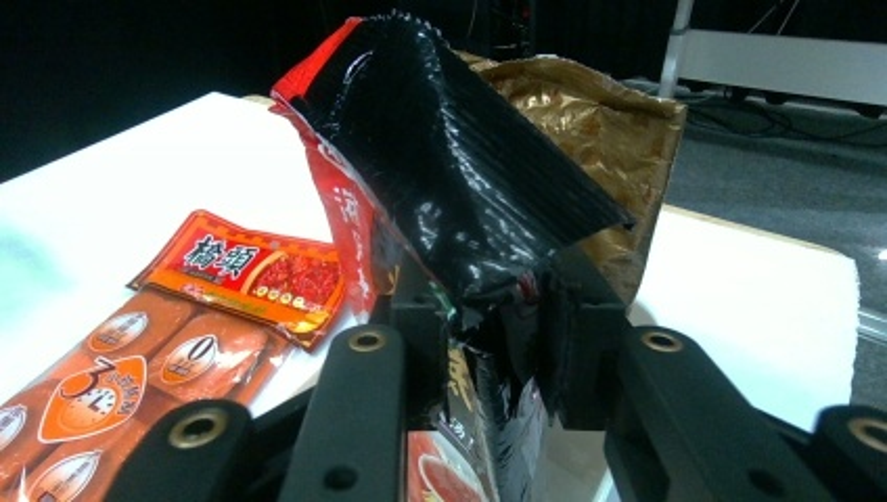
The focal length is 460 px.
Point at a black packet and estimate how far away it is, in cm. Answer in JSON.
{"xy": [471, 178], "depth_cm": 8.0}
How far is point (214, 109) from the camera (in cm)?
64.1
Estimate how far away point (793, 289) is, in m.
0.30
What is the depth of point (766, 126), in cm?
164.1
